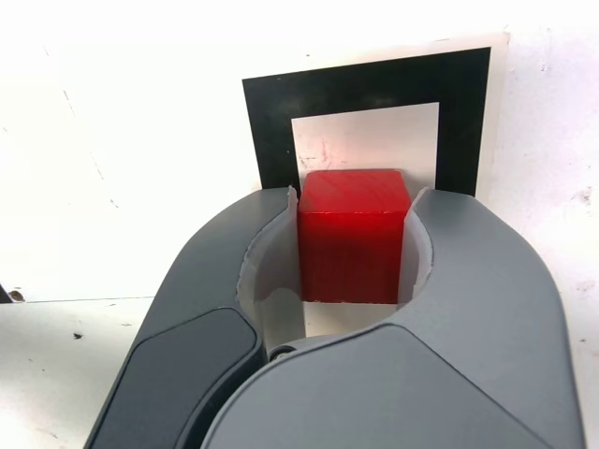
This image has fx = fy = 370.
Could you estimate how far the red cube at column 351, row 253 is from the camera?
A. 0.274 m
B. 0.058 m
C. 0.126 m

C

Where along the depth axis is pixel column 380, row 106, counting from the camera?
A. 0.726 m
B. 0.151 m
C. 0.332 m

B

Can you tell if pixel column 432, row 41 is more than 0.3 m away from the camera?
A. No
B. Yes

A

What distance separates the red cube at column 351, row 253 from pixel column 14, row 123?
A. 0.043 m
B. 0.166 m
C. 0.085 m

B

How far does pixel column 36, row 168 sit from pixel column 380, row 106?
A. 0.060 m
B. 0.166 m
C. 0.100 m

B

